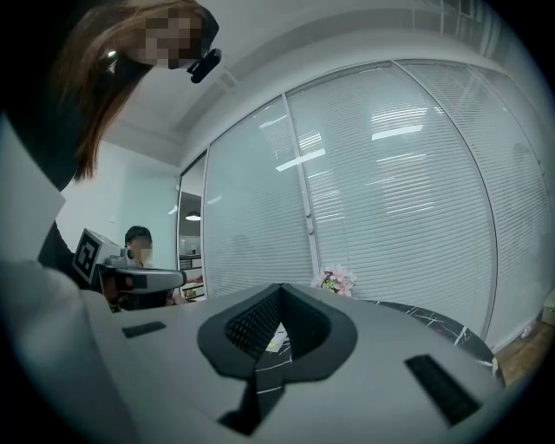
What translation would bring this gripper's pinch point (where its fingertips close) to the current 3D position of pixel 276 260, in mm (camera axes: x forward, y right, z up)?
(687, -10, -195)

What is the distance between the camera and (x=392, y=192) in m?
0.522

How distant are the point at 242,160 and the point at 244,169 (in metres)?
0.100

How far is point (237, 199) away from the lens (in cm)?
101.9

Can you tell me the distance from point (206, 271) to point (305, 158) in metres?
1.296

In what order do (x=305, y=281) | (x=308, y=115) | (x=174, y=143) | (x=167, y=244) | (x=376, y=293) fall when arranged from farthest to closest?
1. (x=174, y=143)
2. (x=167, y=244)
3. (x=308, y=115)
4. (x=305, y=281)
5. (x=376, y=293)

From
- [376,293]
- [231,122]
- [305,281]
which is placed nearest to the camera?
[376,293]

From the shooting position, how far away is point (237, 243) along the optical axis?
0.967 m

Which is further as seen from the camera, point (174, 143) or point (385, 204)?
point (174, 143)

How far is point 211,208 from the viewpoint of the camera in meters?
1.190

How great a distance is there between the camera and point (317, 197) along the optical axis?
71.7 cm

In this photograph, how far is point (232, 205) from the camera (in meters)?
1.037

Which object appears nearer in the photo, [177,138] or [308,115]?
[308,115]

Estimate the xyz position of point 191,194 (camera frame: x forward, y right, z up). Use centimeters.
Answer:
(219.1, -166.1, 49.5)

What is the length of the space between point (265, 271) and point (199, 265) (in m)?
1.977

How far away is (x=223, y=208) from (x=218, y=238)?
0.865ft

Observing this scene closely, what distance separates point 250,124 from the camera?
108.9 centimetres

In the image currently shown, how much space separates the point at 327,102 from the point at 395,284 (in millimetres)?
1227

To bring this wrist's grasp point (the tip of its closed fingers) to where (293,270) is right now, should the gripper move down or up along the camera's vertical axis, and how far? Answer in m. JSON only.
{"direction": "down", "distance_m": 0.241}

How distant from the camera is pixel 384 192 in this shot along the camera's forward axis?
542 mm

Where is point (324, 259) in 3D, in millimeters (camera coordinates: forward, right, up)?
(662, 244, -208)

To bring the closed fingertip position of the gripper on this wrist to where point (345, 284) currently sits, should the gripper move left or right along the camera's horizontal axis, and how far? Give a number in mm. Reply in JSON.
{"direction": "right", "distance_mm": 256}

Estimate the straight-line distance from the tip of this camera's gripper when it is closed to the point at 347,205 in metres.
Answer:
0.656

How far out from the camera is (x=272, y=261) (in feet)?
2.640

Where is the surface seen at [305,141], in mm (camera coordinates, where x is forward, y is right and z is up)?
(792, 179, 530)

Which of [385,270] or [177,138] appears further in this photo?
[177,138]

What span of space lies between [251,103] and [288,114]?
0.637m
